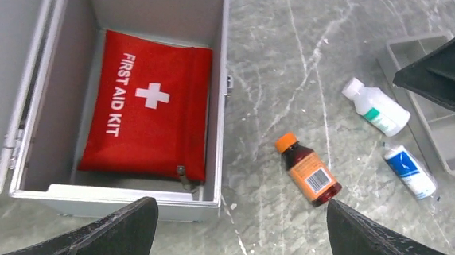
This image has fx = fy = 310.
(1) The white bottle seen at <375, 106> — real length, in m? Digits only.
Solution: 0.101
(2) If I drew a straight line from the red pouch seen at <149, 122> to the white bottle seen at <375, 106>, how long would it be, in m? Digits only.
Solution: 0.311
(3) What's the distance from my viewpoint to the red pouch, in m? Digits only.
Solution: 0.348
